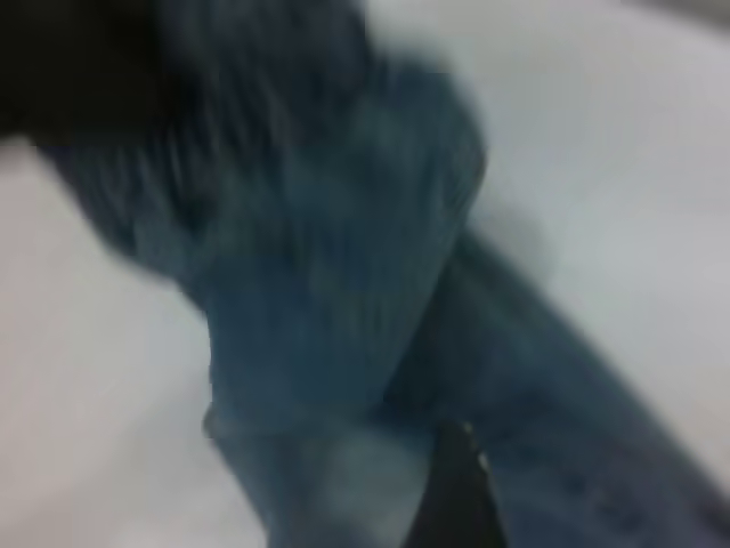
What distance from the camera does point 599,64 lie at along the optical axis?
0.41 metres

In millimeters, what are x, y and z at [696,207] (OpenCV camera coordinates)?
(181, -39, 375)

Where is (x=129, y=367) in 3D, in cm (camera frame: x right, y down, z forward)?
(-15.6, 5.9, 47.3)

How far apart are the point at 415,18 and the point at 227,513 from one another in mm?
346

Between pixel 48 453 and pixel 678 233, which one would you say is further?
pixel 48 453

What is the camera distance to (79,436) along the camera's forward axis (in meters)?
0.47

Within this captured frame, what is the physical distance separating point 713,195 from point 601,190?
0.186ft

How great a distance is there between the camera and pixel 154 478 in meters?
0.44

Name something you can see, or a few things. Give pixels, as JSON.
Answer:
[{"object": "denim", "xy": [341, 264]}]

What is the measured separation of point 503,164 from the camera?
42.4cm

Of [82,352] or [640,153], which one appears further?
[82,352]

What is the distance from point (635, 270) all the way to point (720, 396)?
3.01 inches

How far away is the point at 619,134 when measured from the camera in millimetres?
403

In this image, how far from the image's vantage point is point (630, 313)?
0.37m

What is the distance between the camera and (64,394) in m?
0.49

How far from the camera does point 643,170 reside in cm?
39.2

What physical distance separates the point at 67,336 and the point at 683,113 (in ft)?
1.40
